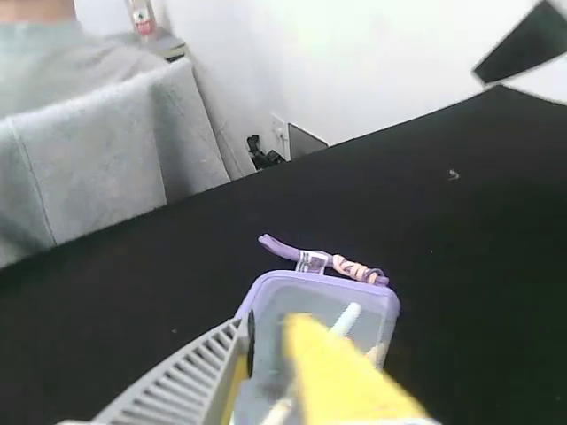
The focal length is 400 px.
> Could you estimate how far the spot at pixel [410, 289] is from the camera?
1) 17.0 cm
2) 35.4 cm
2
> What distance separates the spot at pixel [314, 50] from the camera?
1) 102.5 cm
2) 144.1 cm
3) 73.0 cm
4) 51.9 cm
2
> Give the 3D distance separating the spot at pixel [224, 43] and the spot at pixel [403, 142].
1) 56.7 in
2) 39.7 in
1
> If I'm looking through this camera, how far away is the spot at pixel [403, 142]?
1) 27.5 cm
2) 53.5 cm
2
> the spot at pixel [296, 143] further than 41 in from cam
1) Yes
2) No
1
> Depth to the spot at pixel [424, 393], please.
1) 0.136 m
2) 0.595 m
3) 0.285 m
3
